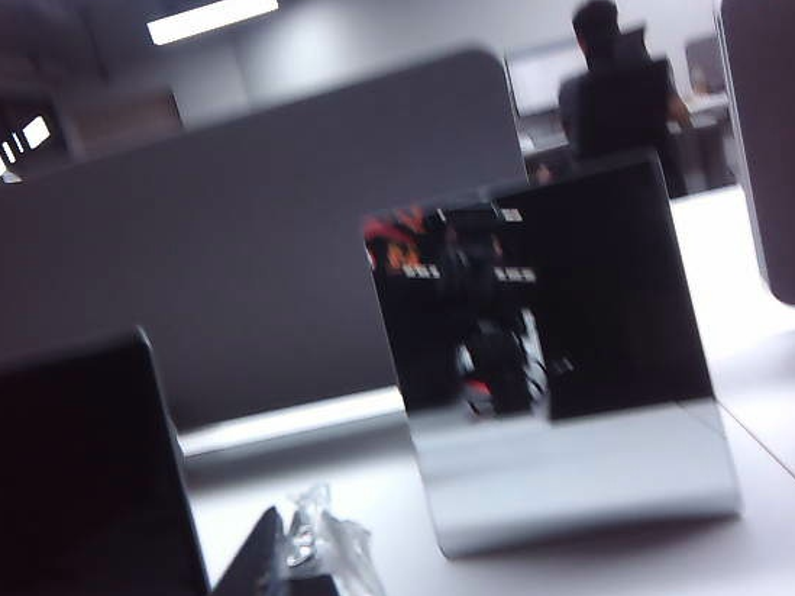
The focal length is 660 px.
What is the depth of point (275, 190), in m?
0.689
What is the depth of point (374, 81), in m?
0.654
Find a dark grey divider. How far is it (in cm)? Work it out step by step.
Location: (213, 237)
Edge pixels: (166, 141), (246, 414)
Apparent size = sqrt((246 - 166)**2 + (414 - 141)**2) = 284 px
Physical size ~ 31.3 cm
Distance = focal length * physical size / apparent size = 660 * 31.3 / 284 = 72.7 cm
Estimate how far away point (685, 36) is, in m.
4.730
